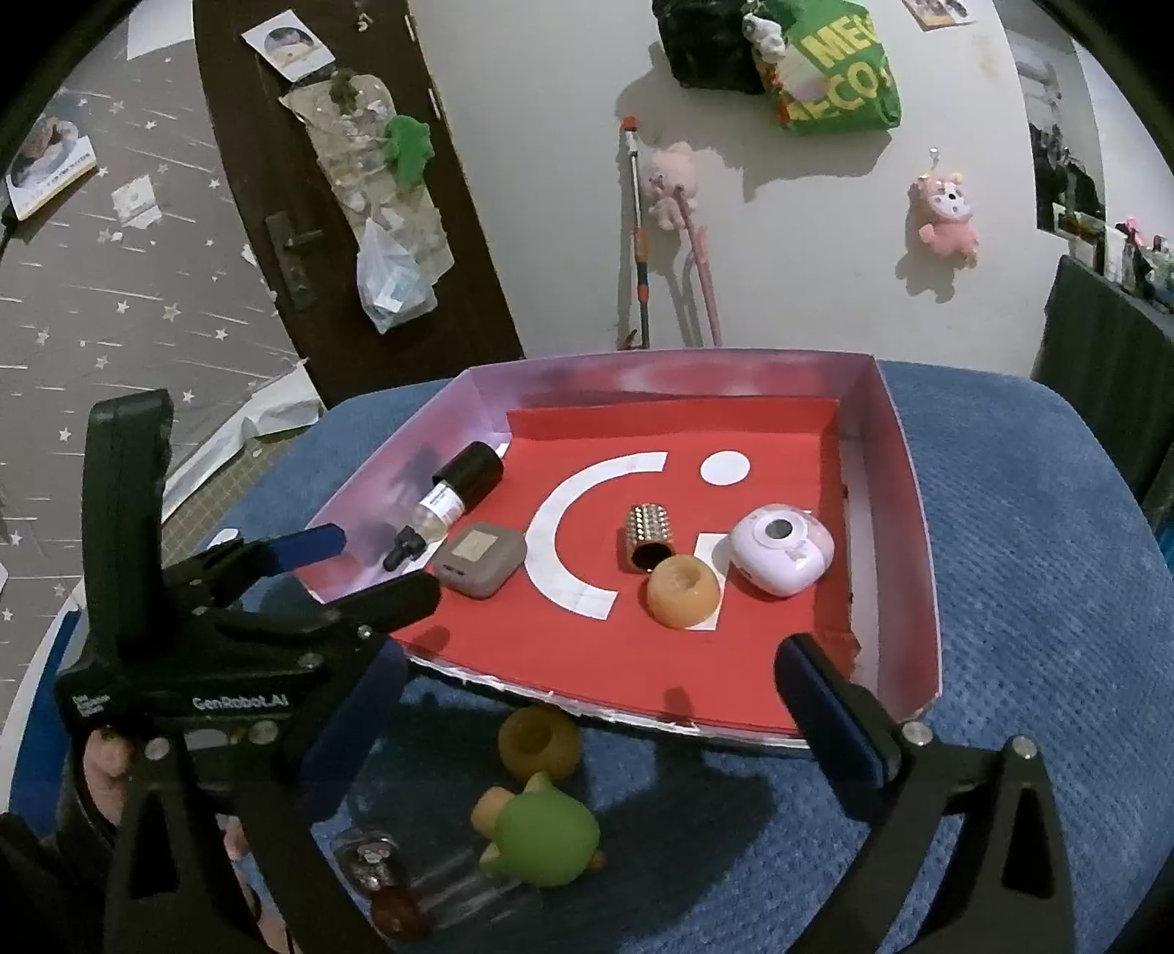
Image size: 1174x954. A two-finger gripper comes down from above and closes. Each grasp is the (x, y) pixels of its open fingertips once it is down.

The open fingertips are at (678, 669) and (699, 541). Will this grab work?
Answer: Yes

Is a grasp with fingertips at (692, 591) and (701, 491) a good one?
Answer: No

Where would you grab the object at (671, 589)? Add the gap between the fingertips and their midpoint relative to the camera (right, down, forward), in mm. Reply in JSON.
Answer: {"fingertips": [[641, 590], [730, 609]], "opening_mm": 47, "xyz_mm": [48, 45, 216]}

